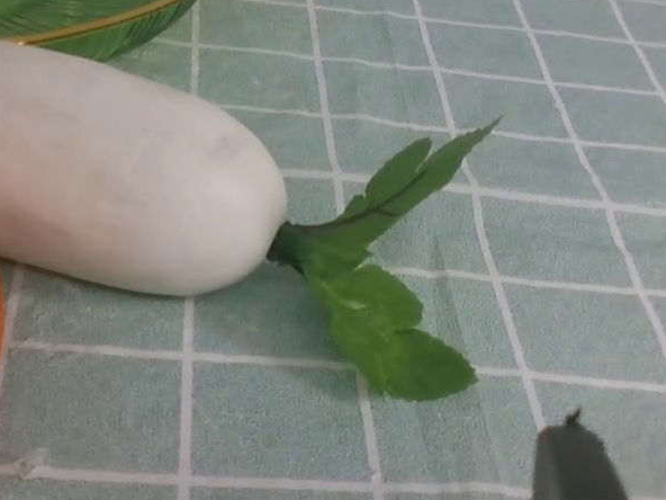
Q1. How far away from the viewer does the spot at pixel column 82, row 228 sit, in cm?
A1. 25.6 centimetres

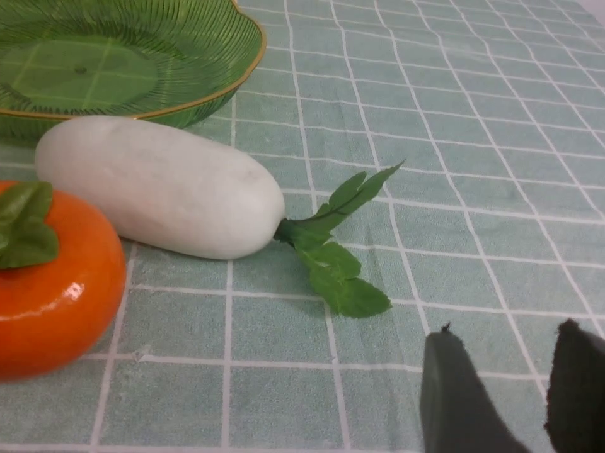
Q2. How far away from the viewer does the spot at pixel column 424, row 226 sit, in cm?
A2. 33.5 centimetres

